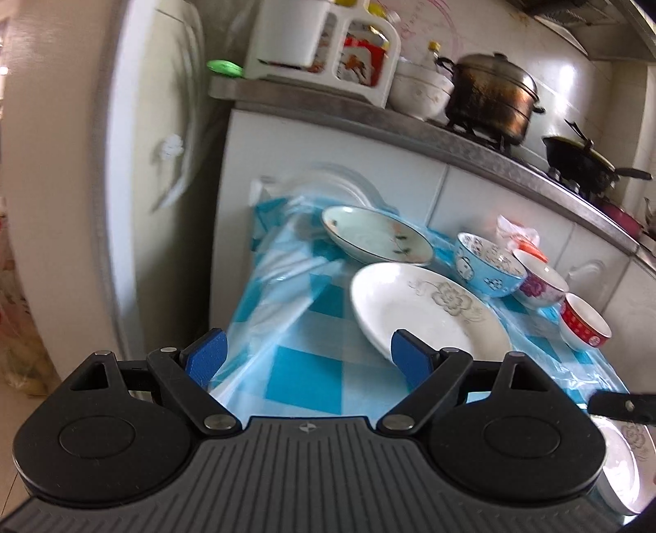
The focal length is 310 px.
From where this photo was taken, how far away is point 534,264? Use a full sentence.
Looking through the camera, point 534,264 is about 47.8 centimetres away.
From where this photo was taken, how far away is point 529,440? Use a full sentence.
Looking through the camera, point 529,440 is about 4.5 centimetres away.
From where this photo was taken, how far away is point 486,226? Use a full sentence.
Looking through the camera, point 486,226 is about 54.1 centimetres away.
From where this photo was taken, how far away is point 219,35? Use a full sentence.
Looking through the camera, point 219,35 is about 41.2 centimetres away.
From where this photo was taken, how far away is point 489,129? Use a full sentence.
Looking through the camera, point 489,129 is about 61.4 centimetres away.
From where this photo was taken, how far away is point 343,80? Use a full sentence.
Looking through the camera, point 343,80 is about 42.8 centimetres away.
